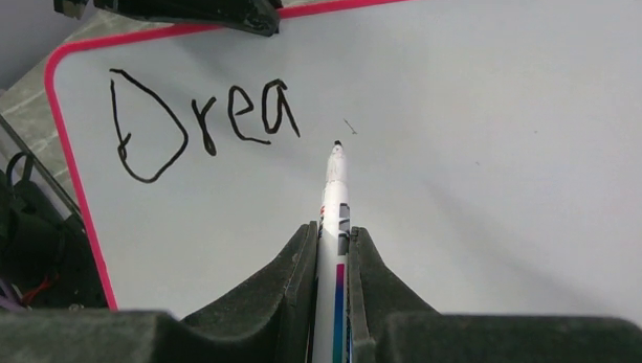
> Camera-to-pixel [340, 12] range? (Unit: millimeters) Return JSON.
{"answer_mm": 232}
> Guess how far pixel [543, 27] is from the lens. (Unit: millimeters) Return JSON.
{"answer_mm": 213}
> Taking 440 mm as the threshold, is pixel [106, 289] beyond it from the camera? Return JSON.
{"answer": false}
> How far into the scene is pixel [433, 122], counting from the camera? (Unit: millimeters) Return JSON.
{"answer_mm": 238}
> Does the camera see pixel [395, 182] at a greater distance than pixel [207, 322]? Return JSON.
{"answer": true}
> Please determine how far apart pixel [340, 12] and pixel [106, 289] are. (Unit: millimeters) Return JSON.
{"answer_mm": 234}
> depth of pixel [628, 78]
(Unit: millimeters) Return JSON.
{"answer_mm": 211}
